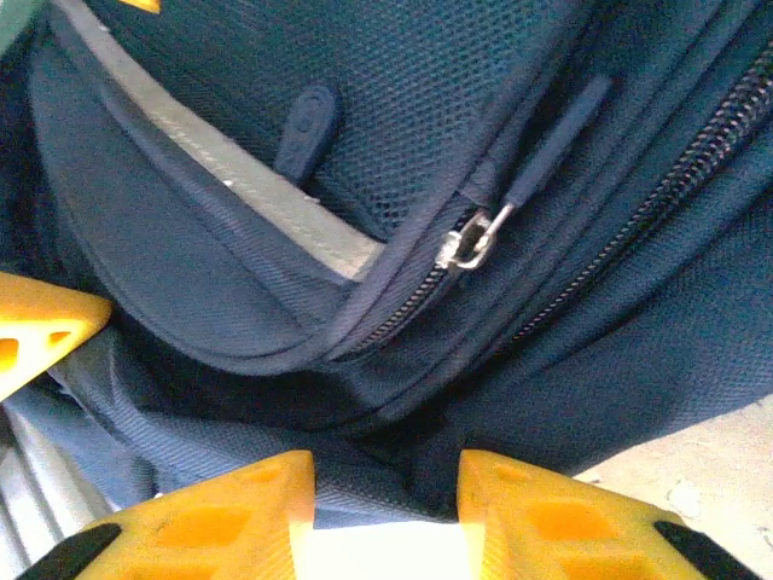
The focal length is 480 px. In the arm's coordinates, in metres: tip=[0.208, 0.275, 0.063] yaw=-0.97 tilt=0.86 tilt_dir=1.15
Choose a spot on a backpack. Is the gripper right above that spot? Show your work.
Backpack: at (395, 187)
Where the gripper would land: (390, 474)
Error right in the picture ≈ 0.012 m
Error up in the picture ≈ 0.051 m
Picture right, in the arm's axes = (cos(yaw), sin(yaw)) = (cos(-0.97), sin(-0.97)) = (0.565, -0.825)
Picture up, in the arm's axes = (-sin(yaw), cos(yaw)) = (0.825, 0.565)
Move = error right × picture right + error up × picture up = 0.012 × (0.565, -0.825) + 0.051 × (0.825, 0.565) = (0.049, 0.019) m
Goal = tip + move = (0.208, 0.275) + (0.049, 0.019) = (0.257, 0.294) m
Length of the move = √(0.049² + 0.019²) = 0.053 m
Lined up (within 0.02 m)? 0.053 ≥ 0.02, so no
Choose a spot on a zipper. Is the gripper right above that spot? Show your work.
Zipper: at (709, 154)
Where the gripper would land: (390, 474)
Error right in the picture ≈ 0.060 m
Error up in the picture ≈ 0.049 m
Picture right, in the arm's axes = (cos(yaw), sin(yaw)) = (cos(-0.97), sin(-0.97)) = (0.565, -0.825)
Picture up, in the arm's axes = (-sin(yaw), cos(yaw)) = (0.825, 0.565)
Move = error right × picture right + error up × picture up = 0.060 × (0.565, -0.825) + 0.049 × (0.825, 0.565) = (0.074, -0.022) m
Goal = tip + move = (0.208, 0.275) + (0.074, -0.022) = (0.282, 0.253) m
Length of the move = √(0.074² + (-0.022)²) = 0.077 m
Lined up (within 0.02 m)? 0.077 ≥ 0.02, so no
